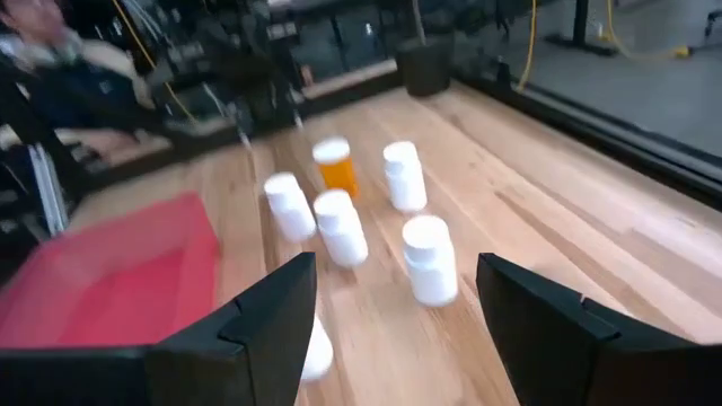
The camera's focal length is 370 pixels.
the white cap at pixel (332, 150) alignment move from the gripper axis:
left: 5 cm / down: 4 cm
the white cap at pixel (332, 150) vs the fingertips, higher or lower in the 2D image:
higher
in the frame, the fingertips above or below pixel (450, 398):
above
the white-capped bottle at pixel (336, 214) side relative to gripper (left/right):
left
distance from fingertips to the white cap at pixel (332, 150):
35 cm
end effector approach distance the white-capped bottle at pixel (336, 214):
22 cm
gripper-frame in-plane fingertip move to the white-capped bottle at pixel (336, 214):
left: 4 cm / down: 7 cm
